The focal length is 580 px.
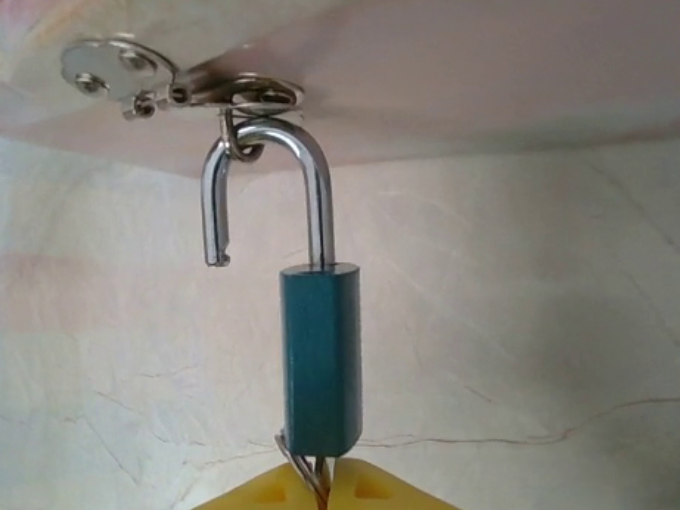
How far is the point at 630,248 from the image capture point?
4.03 inches

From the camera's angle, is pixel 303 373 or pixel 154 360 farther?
pixel 154 360

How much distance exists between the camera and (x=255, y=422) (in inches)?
6.75

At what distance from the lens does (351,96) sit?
0.298ft

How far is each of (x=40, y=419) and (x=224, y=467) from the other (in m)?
0.178

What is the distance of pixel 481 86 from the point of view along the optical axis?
83 mm

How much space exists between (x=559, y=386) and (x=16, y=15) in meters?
0.110

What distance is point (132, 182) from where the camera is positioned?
0.817 feet

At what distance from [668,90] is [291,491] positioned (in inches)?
2.97

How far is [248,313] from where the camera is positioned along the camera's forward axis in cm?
17.9

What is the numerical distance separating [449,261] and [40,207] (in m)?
0.291

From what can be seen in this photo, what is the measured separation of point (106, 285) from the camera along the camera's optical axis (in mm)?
257

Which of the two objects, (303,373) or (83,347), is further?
(83,347)

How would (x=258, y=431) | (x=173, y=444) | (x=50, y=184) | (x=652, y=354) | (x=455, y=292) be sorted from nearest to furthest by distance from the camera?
(x=652, y=354)
(x=455, y=292)
(x=258, y=431)
(x=173, y=444)
(x=50, y=184)

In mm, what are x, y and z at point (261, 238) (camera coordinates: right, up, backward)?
(-24, 5, -178)

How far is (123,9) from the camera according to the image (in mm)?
64

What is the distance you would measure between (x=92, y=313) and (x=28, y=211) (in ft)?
0.416

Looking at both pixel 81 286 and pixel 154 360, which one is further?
pixel 81 286

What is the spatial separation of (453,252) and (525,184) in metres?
0.021

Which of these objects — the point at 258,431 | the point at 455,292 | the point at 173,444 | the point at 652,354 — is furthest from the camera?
the point at 173,444

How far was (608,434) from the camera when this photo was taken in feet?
0.333

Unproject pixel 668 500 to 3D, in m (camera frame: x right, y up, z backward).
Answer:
(0.053, -0.040, -0.094)

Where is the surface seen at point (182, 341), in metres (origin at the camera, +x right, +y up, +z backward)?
(-0.057, -0.031, -0.206)
